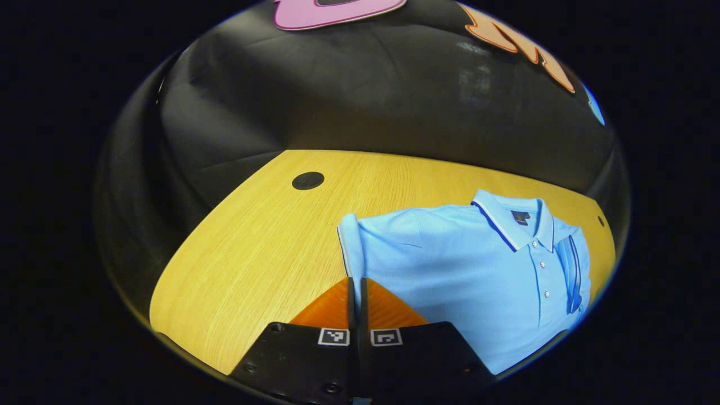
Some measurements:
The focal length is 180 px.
Identify whichever of the spot at (340,135) and the spot at (373,318) lies farther from the camera.
Answer:
the spot at (340,135)
Identify whichever of the spot at (307,151) and the spot at (295,75) lies farther from the camera.
Answer:
the spot at (307,151)
Identify whichever of the spot at (328,293) and the spot at (256,270) lies farther from the camera.
Answer:
the spot at (256,270)
What depth would a depth sensor at the camera report for the spot at (405,175)? I need it in millimetres. No need to be exact. Write numbers in words.
Answer:
two hundred sixty-eight millimetres
How far does the spot at (340,135) sit from the spot at (373,318)? I need it in millimetres. No need to be exact. Write numbers in words.
Answer:
three hundred twenty millimetres
Straight-line distance, the spot at (328,293) to the spot at (307,151)? I need it in millimetres. No need to be exact. Write numbers in words.
Answer:
three hundred twenty-three millimetres
